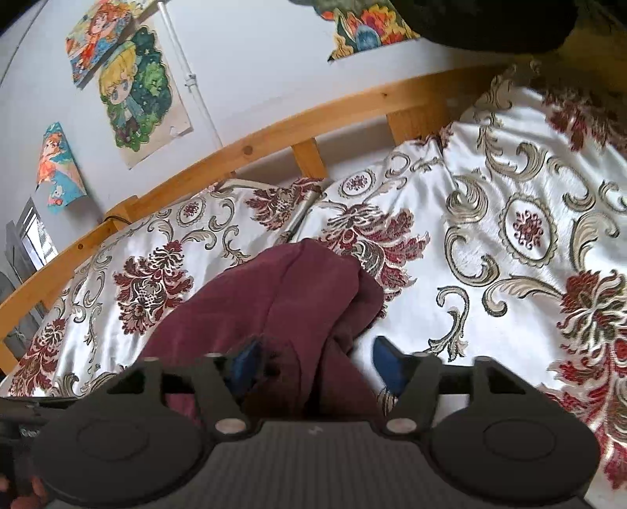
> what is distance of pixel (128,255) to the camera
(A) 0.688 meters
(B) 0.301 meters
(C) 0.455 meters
C
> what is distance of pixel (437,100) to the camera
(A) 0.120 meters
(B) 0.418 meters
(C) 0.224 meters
B
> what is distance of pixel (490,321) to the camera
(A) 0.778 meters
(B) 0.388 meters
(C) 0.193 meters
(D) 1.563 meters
C
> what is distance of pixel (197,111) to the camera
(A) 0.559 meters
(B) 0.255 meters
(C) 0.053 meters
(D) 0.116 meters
A
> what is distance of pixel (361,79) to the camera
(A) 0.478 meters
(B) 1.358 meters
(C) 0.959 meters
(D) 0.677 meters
A
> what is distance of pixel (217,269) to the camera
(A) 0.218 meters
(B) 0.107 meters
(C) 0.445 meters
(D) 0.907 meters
C
